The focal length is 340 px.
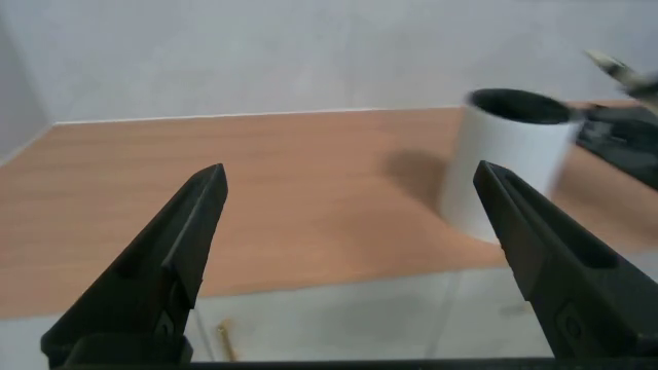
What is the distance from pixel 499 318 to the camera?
0.651 metres

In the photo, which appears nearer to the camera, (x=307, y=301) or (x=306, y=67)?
(x=307, y=301)

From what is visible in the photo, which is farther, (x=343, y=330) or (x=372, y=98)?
(x=372, y=98)

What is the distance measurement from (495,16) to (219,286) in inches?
38.43

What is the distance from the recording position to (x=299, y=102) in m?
0.954

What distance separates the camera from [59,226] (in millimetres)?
538

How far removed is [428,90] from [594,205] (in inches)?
21.13

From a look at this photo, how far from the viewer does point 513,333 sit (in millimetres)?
708

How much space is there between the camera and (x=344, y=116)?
0.953 metres

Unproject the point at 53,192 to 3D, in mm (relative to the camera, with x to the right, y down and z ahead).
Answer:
(-514, 7, 613)

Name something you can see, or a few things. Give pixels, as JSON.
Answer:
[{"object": "holder", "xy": [505, 163]}]

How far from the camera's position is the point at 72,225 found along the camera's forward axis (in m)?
0.541

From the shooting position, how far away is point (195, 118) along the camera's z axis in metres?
0.916

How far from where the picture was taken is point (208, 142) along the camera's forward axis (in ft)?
2.607

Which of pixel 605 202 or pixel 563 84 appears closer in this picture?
pixel 605 202

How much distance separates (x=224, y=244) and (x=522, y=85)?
1030 mm

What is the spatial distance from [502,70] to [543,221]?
1.098 metres

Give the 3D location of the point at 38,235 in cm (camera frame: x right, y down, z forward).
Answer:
(-46.0, 7.4, 51.9)
